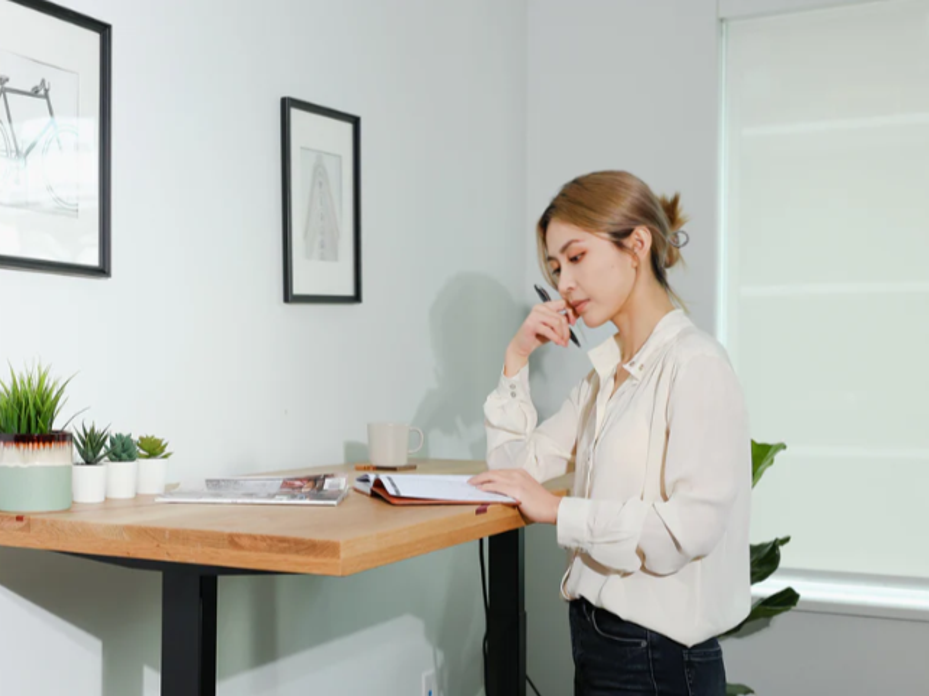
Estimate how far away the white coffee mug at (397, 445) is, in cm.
210.9
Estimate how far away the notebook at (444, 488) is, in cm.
154.7
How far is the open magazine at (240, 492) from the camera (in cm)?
154.3
